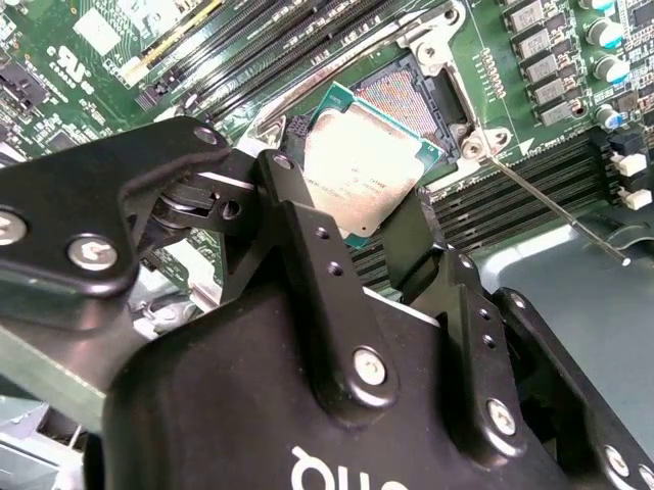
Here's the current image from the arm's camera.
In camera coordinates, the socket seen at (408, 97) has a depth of 16.3 centimeters.
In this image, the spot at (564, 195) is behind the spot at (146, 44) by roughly 3.7 centimeters.
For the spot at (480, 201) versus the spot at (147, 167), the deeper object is the spot at (480, 201).
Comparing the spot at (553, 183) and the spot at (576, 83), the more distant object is the spot at (553, 183).
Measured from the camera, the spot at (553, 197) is 19.3 centimeters away.
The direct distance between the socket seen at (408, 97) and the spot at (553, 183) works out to 8.3 centimeters.
